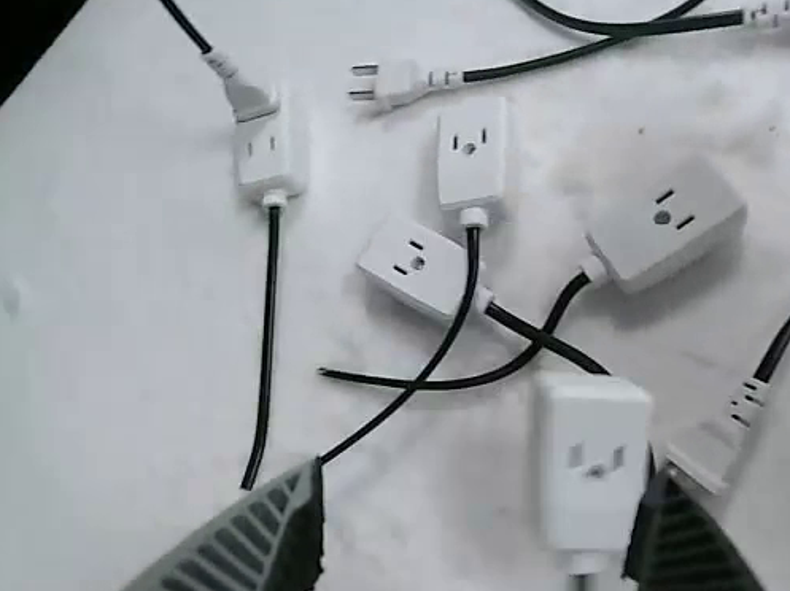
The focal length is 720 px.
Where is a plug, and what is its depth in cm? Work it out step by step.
Location: (671, 223)
Edges: (638, 192), (683, 266)
Apparent span = sqrt((683 - 638)**2 + (266 - 192)**2) = 87 px
Actual span ~ 3.0 cm
Distance = focal length * actual span / apparent span = 720 * 3.0 / 87 = 24.8 cm
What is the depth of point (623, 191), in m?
0.278
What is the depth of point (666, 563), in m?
0.097
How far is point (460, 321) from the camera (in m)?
0.272
